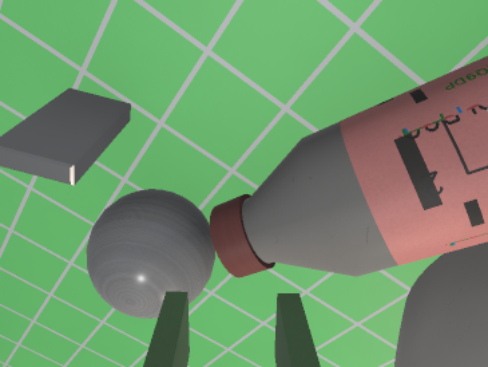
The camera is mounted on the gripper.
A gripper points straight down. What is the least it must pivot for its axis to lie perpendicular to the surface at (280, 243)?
29°
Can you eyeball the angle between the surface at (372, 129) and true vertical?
14°
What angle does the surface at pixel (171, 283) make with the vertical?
53°
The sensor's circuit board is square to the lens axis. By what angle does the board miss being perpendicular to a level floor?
56°
